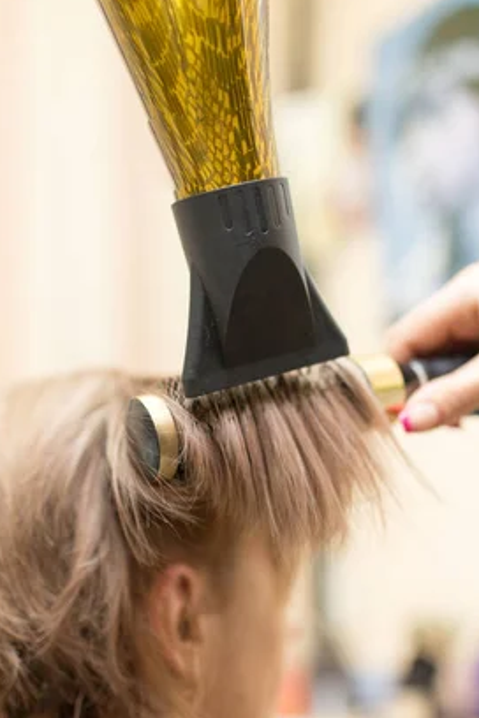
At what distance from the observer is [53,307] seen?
1969mm

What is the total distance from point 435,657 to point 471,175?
2.78 feet

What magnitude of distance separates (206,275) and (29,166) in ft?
4.73

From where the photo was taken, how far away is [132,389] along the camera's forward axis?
2.64 ft

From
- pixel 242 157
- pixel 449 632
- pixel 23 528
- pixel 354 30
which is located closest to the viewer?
pixel 242 157

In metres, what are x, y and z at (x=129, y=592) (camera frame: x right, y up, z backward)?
(-0.08, -0.17, -0.77)

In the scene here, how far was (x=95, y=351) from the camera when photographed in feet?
6.58

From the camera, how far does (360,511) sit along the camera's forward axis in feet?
2.56

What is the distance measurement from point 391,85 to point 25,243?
77 cm

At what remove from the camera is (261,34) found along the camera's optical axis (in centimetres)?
58

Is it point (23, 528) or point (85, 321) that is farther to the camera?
point (85, 321)

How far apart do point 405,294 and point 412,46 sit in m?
0.46

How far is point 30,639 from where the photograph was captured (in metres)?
0.77

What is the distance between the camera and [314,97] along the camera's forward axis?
7.86ft

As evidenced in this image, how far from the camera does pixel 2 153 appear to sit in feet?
6.33

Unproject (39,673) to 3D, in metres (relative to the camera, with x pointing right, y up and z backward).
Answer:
(-0.15, -0.23, -0.79)

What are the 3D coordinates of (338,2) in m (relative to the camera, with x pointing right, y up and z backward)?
(0.21, 0.76, -2.38)

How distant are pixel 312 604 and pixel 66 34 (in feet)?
4.01

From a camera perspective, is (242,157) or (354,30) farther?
(354,30)

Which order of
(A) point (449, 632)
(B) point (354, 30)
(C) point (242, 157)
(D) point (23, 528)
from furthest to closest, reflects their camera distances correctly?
(B) point (354, 30)
(A) point (449, 632)
(D) point (23, 528)
(C) point (242, 157)

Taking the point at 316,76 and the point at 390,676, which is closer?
the point at 390,676

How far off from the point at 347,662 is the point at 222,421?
5.31 feet

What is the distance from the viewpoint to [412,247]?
2.07 metres
